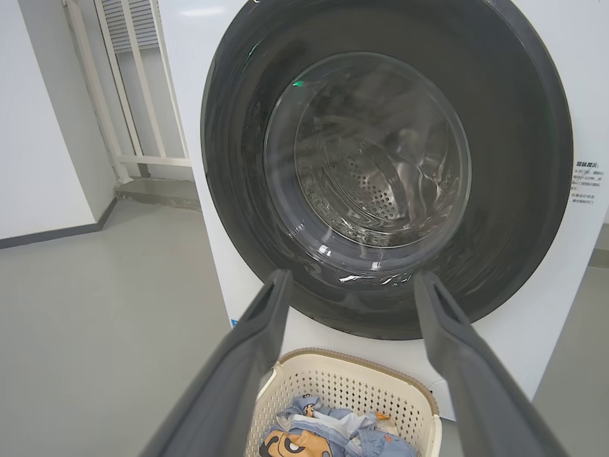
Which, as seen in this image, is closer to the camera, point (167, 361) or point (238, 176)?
point (238, 176)

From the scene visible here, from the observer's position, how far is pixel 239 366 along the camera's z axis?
0.071 m

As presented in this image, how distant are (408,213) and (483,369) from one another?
0.397 metres

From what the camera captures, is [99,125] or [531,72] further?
[99,125]

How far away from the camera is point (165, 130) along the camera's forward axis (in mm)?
1687

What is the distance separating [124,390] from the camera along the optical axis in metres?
0.697

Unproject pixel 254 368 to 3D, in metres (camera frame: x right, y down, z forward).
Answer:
(-0.012, 0.033, 0.075)

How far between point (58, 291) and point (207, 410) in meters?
1.309

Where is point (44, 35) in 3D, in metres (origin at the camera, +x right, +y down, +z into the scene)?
(-1.005, -0.745, 1.269)

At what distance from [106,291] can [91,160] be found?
2.591ft

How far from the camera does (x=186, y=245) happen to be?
1323 millimetres

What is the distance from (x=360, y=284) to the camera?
0.464m

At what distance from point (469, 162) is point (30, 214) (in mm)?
1709

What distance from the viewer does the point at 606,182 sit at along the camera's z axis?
290 mm

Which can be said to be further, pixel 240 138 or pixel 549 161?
pixel 240 138

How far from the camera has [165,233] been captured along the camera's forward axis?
4.761 ft

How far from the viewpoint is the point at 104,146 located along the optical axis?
173.4 cm

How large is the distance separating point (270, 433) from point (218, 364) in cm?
53.1

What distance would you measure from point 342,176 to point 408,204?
0.348 feet

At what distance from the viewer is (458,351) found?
0.228ft

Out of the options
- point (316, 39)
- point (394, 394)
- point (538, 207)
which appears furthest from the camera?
point (394, 394)

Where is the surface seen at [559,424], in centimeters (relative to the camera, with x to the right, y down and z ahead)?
(46.4, 36.0, 50.4)

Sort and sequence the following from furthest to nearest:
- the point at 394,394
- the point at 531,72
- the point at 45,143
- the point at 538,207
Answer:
1. the point at 45,143
2. the point at 394,394
3. the point at 538,207
4. the point at 531,72
